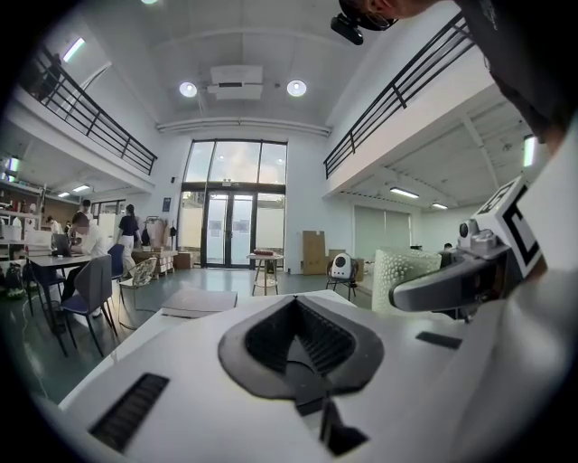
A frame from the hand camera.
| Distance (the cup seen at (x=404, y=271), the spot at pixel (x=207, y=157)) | 5.34 m |
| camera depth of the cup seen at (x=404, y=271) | 0.10 m |
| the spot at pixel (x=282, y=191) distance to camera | 4.28 m |
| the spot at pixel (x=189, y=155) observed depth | 3.68 m |
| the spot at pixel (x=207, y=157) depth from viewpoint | 3.85 m |
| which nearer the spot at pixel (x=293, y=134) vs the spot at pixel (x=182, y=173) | the spot at pixel (x=182, y=173) |
